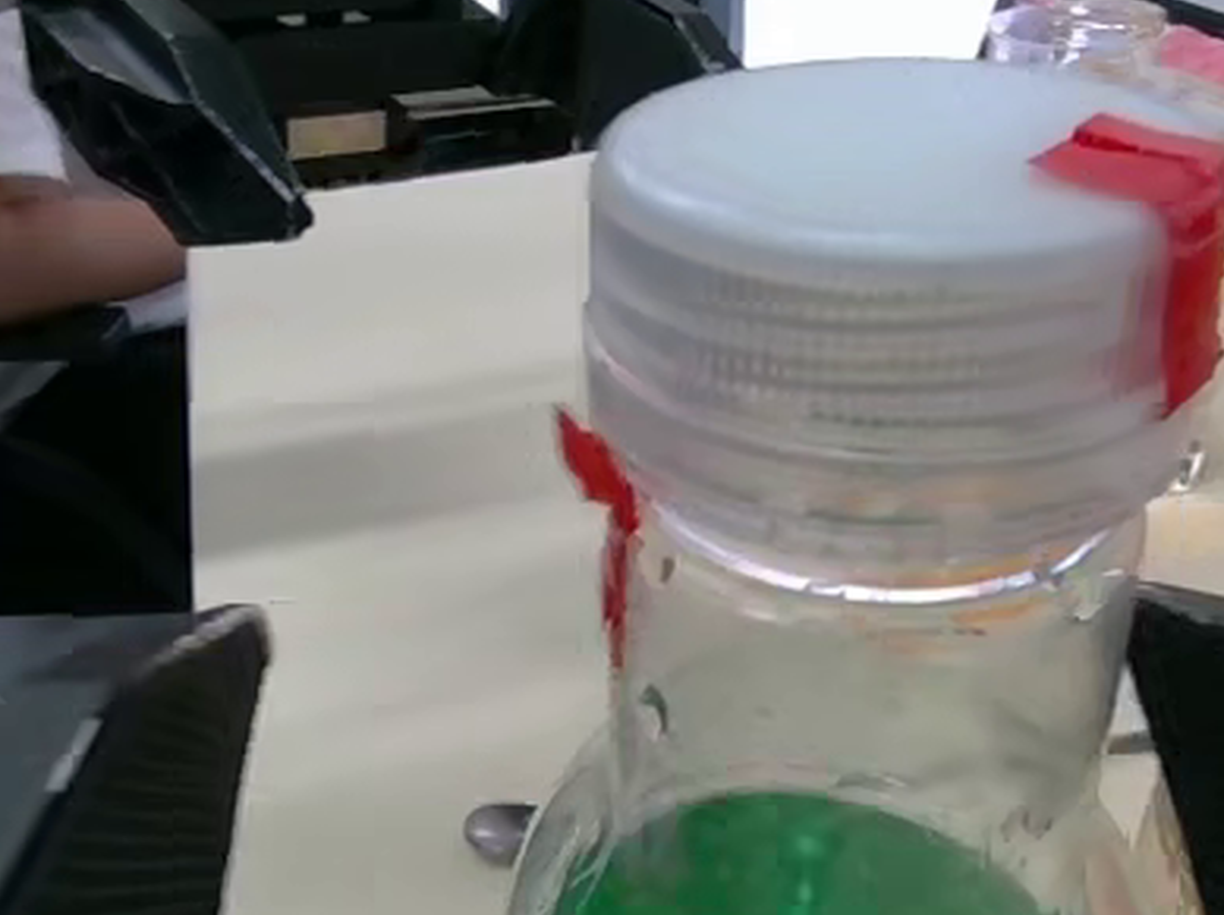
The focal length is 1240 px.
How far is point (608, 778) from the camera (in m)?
0.106
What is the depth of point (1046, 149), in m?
0.071
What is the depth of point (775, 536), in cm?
7.1
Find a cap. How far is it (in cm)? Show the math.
Location: (873, 341)
Edges: (590, 300), (1162, 323)
Apparent span = √((1162 - 590)² + (323 - 300)²) = 572 px
True span ≈ 3.1 cm
Depth = focal length · true span / apparent span = 1240 · 3.1 / 572 = 6.7 cm
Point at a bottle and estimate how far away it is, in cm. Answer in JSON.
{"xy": [873, 602], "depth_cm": 7.4}
